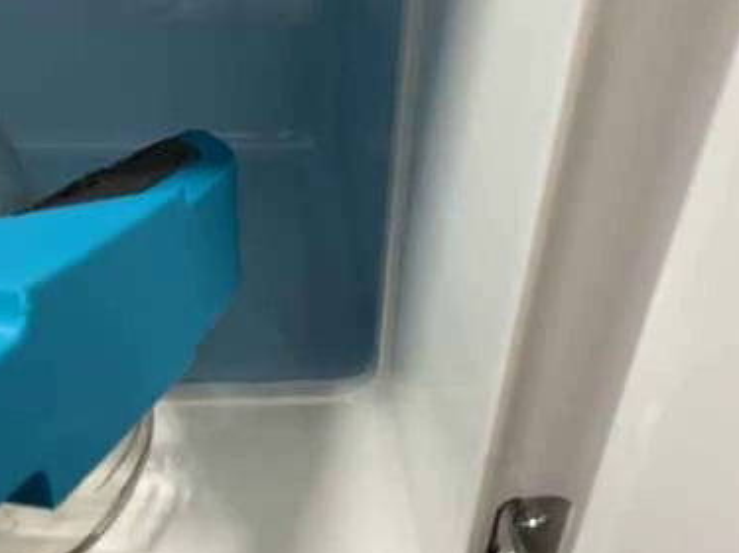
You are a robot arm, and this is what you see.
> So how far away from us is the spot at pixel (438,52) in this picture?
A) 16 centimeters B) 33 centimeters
A
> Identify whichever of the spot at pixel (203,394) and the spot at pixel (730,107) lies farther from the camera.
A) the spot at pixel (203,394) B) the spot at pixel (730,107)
A
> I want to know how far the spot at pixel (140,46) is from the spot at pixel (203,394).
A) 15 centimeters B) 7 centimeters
A
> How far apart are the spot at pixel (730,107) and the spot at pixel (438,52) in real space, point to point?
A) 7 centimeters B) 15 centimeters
A
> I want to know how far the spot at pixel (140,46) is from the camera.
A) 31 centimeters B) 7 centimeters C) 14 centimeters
A
